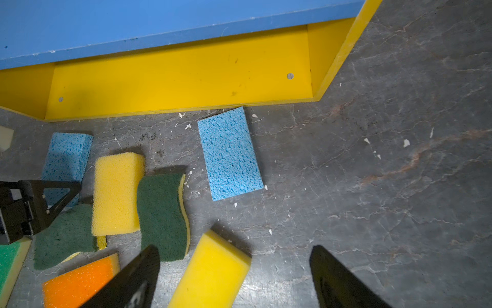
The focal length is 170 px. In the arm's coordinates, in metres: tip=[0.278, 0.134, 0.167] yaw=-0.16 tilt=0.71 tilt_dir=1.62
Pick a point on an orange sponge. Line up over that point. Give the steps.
Orange sponge: pixel (69, 290)
Going straight down, the gripper lands at: (252, 217)
Offset right in the picture ≈ -0.269 m
Offset up in the picture ≈ -0.097 m
Picture right, in the arm's axes = (cos(yaw), sin(yaw)) = (cos(-0.16), sin(-0.16)) = (0.987, -0.159)
Picture up, in the arm's axes = (-sin(yaw), cos(yaw)) = (0.159, 0.987)
Move = offset right × picture right + offset up × picture up = -0.269 × (0.987, -0.159) + (-0.097) × (0.159, 0.987) = (-0.281, -0.053) m
Target = tip + move = (0.278, 0.134) + (-0.281, -0.053) = (-0.003, 0.081) m
Length of the move = √((-0.281)² + (-0.053)²) = 0.286 m
Lined up to begin with (within 0.02 m)? 0.286 ≥ 0.02, so no
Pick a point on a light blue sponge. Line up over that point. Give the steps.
Light blue sponge: pixel (233, 171)
Going straight down, the gripper lands at: (252, 217)
Offset right in the picture ≈ -0.026 m
Offset up in the picture ≈ 0.061 m
Picture right, in the arm's axes = (cos(yaw), sin(yaw)) = (cos(-0.16), sin(-0.16)) = (0.987, -0.159)
Picture up, in the arm's axes = (-sin(yaw), cos(yaw)) = (0.159, 0.987)
Move = offset right × picture right + offset up × picture up = -0.026 × (0.987, -0.159) + 0.061 × (0.159, 0.987) = (-0.016, 0.064) m
Target = tip + move = (0.278, 0.134) + (-0.016, 0.064) = (0.262, 0.198) m
Length of the move = √((-0.016)² + 0.064²) = 0.066 m
Lined up to begin with (within 0.02 m)? 0.066 ≥ 0.02, so no
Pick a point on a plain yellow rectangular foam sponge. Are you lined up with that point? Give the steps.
Plain yellow rectangular foam sponge: pixel (217, 268)
Going straight down, the gripper lands at: (252, 217)
Offset right in the picture ≈ -0.043 m
Offset up in the picture ≈ -0.055 m
Picture right, in the arm's axes = (cos(yaw), sin(yaw)) = (cos(-0.16), sin(-0.16)) = (0.987, -0.159)
Picture up, in the arm's axes = (-sin(yaw), cos(yaw)) = (0.159, 0.987)
Move = offset right × picture right + offset up × picture up = -0.043 × (0.987, -0.159) + (-0.055) × (0.159, 0.987) = (-0.051, -0.047) m
Target = tip + move = (0.278, 0.134) + (-0.051, -0.047) = (0.227, 0.087) m
Length of the move = √((-0.051)² + (-0.047)²) = 0.069 m
Lined up (within 0.02 m)? 0.069 ≥ 0.02, so no
